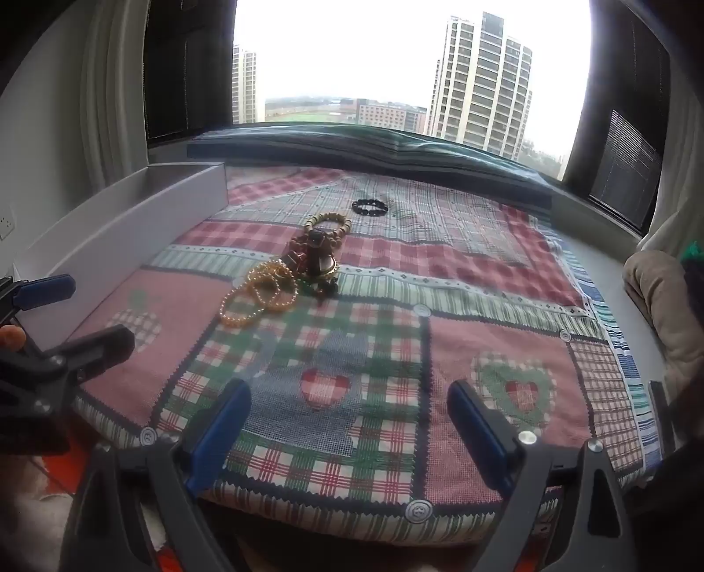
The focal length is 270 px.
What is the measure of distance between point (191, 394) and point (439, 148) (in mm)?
794

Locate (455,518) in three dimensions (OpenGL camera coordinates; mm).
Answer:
(90, -179, -159)

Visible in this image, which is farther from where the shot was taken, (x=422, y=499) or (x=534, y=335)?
(x=534, y=335)

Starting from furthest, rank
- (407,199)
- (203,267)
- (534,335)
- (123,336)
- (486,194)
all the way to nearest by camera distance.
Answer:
(486,194)
(407,199)
(203,267)
(534,335)
(123,336)

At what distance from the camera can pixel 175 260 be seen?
1.235ft

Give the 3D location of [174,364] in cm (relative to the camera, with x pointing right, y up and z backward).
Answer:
(-18.6, -6.5, -24.3)

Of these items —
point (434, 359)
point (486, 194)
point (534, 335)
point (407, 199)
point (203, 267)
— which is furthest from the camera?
point (486, 194)

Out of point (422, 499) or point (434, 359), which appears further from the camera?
point (434, 359)

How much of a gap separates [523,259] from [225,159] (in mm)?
876

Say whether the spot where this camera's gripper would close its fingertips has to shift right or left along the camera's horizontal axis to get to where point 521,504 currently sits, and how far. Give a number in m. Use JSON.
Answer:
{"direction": "right", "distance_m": 0.042}

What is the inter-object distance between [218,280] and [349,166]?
0.523 m

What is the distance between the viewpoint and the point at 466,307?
347 millimetres

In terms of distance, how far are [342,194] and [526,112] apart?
0.728 metres

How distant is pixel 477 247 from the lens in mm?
467

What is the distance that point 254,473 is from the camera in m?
0.177

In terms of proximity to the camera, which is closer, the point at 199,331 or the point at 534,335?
the point at 199,331

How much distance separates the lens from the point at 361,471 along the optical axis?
19.2 cm

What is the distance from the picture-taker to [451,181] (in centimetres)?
66.8

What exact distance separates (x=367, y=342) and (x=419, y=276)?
151 millimetres

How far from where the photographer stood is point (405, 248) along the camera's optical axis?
0.442 m

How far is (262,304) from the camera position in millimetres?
324

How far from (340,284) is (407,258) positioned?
130 millimetres

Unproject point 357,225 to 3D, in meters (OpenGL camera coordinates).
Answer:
(0.017, 0.144, -0.486)

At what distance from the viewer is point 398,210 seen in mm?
534

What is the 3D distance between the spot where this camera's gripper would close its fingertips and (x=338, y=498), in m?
0.122

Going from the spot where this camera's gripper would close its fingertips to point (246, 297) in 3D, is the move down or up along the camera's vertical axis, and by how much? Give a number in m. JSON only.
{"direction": "up", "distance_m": 0.045}

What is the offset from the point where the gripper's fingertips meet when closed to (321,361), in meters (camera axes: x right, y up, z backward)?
(-0.028, -0.022, -0.141)
